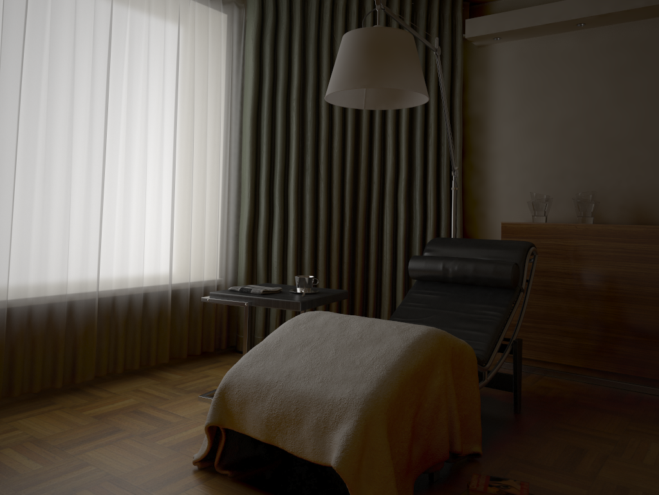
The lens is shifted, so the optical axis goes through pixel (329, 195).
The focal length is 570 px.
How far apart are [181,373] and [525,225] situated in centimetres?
220

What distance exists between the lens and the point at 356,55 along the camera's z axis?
2.31 m

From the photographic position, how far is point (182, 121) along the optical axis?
3.42 meters

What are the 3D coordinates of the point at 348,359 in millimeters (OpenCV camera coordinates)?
(63, 537, 1874)

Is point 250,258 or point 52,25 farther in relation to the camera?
point 250,258

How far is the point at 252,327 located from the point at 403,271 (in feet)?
3.55

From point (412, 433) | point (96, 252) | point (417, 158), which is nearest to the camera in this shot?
point (412, 433)

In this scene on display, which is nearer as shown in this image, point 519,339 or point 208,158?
point 519,339

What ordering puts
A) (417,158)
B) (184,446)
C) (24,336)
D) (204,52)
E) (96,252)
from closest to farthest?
(184,446)
(24,336)
(96,252)
(204,52)
(417,158)

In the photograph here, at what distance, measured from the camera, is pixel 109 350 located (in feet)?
9.92

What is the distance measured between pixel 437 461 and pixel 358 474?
435 mm

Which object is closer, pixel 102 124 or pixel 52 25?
pixel 52 25

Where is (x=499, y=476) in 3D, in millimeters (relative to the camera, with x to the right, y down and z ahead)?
(600, 987, 2005)

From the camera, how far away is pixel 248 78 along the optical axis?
12.3 ft

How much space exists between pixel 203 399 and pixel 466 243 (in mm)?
1569

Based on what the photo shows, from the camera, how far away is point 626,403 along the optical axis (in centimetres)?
287

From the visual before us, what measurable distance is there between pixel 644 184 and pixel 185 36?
2931 millimetres

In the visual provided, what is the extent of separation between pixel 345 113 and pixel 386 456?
259cm

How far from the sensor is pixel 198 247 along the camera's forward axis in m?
3.50

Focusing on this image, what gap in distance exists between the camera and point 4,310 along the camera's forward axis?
101 inches

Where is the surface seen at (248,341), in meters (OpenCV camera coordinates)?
(-0.38, 0.68, 2.64)

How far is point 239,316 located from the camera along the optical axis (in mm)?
3707

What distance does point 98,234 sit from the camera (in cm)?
294
